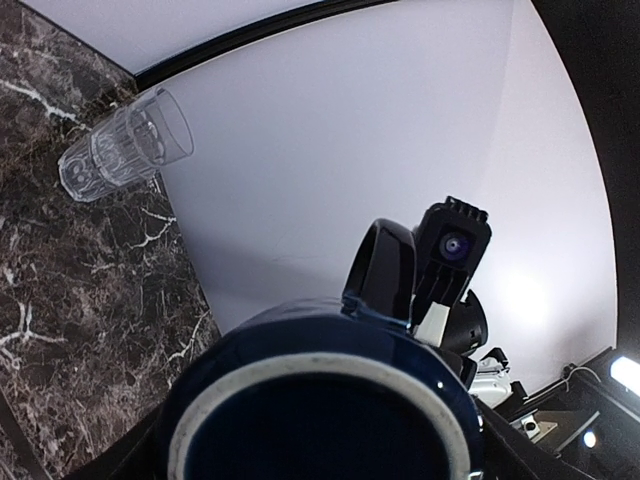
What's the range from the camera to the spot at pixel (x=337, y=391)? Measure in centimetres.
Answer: 6.9 centimetres
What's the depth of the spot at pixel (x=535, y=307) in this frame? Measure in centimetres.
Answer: 66.4 centimetres
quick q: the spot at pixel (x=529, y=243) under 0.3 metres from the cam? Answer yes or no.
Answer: no
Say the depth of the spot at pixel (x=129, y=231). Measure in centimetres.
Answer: 41.5 centimetres
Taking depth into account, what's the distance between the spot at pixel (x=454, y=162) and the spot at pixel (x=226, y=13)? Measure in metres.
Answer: 0.531 metres
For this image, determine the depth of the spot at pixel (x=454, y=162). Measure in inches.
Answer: 25.2 inches
